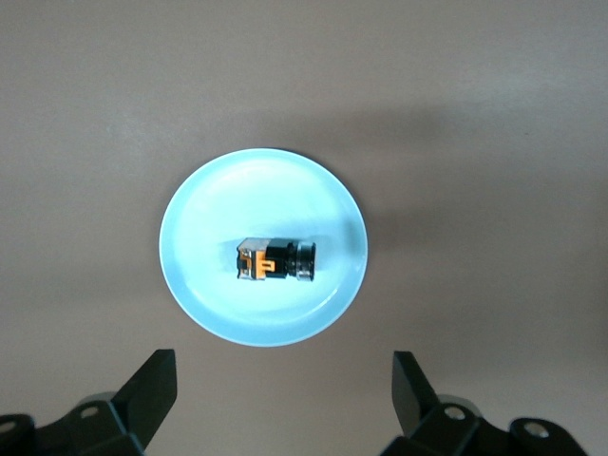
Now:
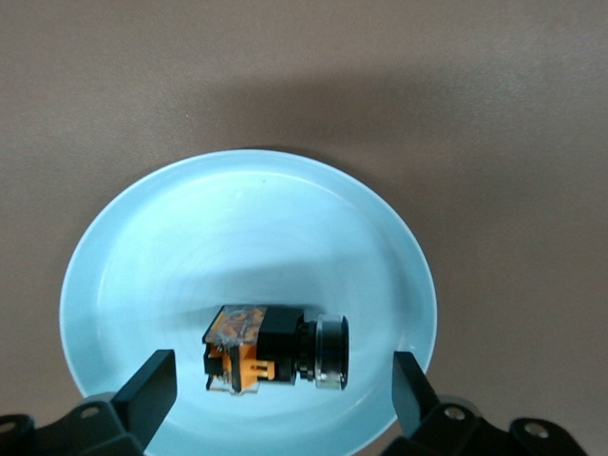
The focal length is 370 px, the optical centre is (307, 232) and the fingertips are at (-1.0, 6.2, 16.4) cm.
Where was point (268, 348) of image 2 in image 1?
[271, 255]
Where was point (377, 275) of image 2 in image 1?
[336, 225]
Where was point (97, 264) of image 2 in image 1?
[178, 211]
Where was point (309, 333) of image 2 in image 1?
[293, 249]
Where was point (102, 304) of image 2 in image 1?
[179, 234]
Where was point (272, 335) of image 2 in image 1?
[274, 248]
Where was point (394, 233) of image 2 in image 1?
[347, 203]
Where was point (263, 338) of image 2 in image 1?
[269, 250]
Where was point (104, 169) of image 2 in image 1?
[186, 158]
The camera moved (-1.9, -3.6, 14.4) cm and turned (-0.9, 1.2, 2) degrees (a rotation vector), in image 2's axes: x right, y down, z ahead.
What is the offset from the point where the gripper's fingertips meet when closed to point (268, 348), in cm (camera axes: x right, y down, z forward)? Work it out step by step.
In image 1: (271, 255)
Lens distortion: small
Without the rotation = (271, 255) rotated by (0.9, -1.2, -2) degrees = (264, 251)
Shift in y = 251 - 348 = -97 px
Pixels from centre = 251 - 232 = 19 px
Depth = (focal length × move down - pixels from centre × move ahead) / shift = (370 × (-3.6) - 19 × 14.4) / (-97) = (-1332 - 273.6) / (-97) = -1605.6 / (-97) = 16.6 cm
Right of the camera = (x - centre x) × depth / focal length = (268 - 307) × 16.6 / 370 = -1.7 cm
Down from the camera = (y - centre y) × depth / focal length = (348 - 232) × 16.6 / 370 = 5.2 cm
From the fingertips = (right, down, depth) - fingertips = (-1.7, 5.2, 16.6) - (-1.0, 6.2, 16.4) = (-0.7, -1.0, 0.2) cm
Between the fingers? yes
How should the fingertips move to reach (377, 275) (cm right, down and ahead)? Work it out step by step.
In image 1: (336, 225)
Lens distortion: small
Without the rotation = (336, 225) rotated by (0.9, -1.2, -2) degrees = (328, 218)
Shift in y = 218 - 275 = -57 px
Pixels from centre = 218 - 232 = -14 px
Depth = (focal length × move down - pixels from centre × move ahead) / shift = (370 × (-3.6) - (-14) × 14.4) / (-57) = (-1332 - (-201.6)) / (-57) = -1130.4 / (-57) = 19.8 cm
Right of the camera = (x - centre x) × depth / focal length = (377 - 307) × 19.8 / 370 = 3.7 cm
Down from the camera = (y - centre y) × depth / focal length = (275 - 232) × 19.8 / 370 = 2.3 cm
From the fingertips = (right, down, depth) - fingertips = (3.7, 2.3, 19.8) - (-1.0, 6.2, 16.4) = (4.7, -3.9, 3.4) cm
Between the fingers? no
